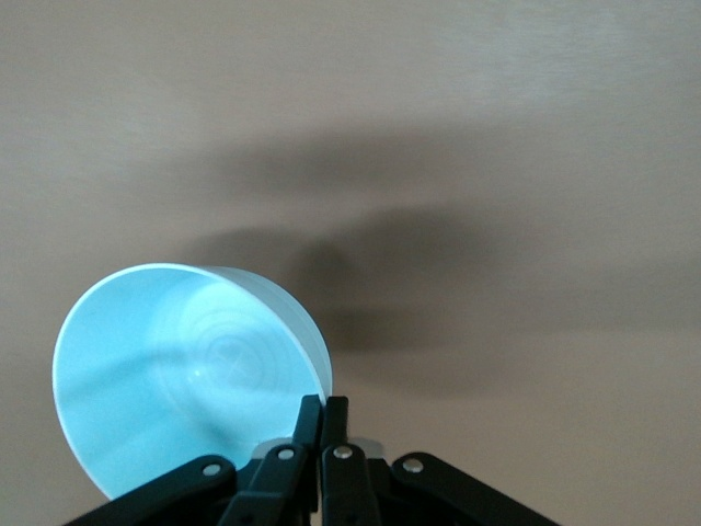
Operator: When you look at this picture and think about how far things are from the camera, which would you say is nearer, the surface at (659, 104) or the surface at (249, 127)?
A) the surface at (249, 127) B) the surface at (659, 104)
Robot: B) the surface at (659, 104)
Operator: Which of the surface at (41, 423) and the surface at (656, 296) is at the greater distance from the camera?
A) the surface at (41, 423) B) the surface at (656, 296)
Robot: A) the surface at (41, 423)
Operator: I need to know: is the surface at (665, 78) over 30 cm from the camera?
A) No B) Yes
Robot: A) No
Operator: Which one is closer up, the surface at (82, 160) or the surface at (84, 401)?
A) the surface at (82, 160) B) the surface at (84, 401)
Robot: B) the surface at (84, 401)
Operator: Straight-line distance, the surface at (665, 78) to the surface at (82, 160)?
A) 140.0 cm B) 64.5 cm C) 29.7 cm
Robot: C) 29.7 cm
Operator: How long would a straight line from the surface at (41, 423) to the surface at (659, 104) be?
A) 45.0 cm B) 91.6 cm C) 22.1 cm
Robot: A) 45.0 cm
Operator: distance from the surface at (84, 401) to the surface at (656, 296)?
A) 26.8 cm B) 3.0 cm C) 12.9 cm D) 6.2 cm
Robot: A) 26.8 cm
